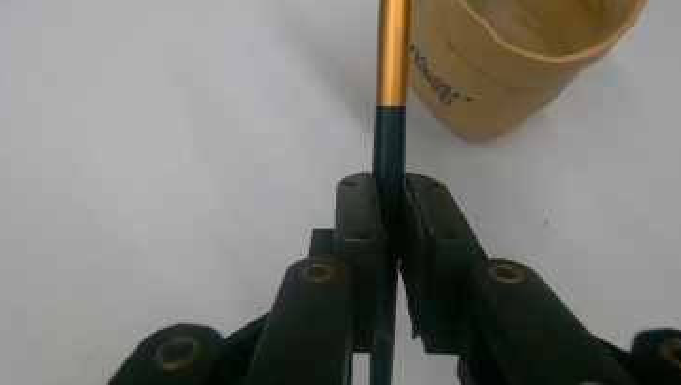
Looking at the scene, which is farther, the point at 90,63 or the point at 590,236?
the point at 90,63

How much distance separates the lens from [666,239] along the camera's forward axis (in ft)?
0.636

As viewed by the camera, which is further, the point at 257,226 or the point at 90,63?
the point at 90,63

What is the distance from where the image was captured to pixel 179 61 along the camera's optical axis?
0.726 feet

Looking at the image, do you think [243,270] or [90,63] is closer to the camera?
[243,270]

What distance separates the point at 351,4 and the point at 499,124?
4.26 inches

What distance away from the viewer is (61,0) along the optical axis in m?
0.231

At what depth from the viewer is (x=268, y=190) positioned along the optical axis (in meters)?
0.204

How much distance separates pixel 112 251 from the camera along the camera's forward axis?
0.654 feet

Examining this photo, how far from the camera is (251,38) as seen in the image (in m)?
0.224

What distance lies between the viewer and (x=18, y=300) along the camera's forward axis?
0.194 metres

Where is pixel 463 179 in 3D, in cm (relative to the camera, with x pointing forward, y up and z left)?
(20.3, 0.7, -6.1)

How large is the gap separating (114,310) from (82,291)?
0.018 metres

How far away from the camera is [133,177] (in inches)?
8.16

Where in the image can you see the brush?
[391, 71]

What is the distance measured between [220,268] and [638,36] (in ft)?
0.826

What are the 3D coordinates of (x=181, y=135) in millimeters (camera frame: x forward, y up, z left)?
(212, 29, 81)

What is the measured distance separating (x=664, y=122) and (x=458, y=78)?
130mm
